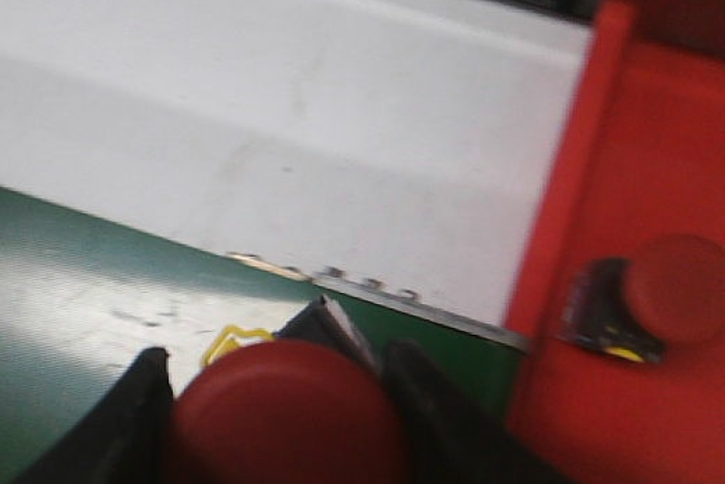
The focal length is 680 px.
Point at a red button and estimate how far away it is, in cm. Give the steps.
Pixel: (674, 282)
Endpoints: (674, 236), (674, 342)
Size in pixels = 342 - 236 = 106 px
Physical size ≈ 3.5 cm
Distance from the camera = focal length · physical size / size in pixels = 680 · 3.5 / 106 = 22.5 cm
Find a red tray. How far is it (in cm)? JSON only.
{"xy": [636, 430], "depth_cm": 28.3}
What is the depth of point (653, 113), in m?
0.323
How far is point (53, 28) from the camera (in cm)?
35.5
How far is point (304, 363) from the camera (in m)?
0.091
